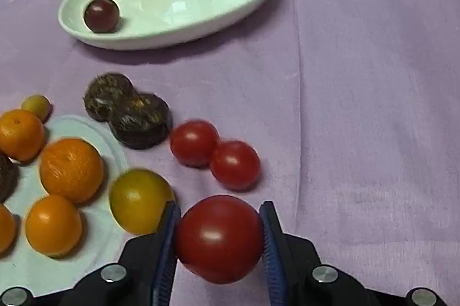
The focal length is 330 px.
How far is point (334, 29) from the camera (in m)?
0.29
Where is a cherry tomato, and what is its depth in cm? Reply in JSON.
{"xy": [219, 237], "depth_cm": 10.0}
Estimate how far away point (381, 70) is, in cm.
24.5
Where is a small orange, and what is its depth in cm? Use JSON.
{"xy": [54, 223], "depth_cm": 16.9}
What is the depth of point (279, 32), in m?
0.30
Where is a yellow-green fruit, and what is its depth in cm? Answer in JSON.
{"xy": [141, 193], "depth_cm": 17.0}
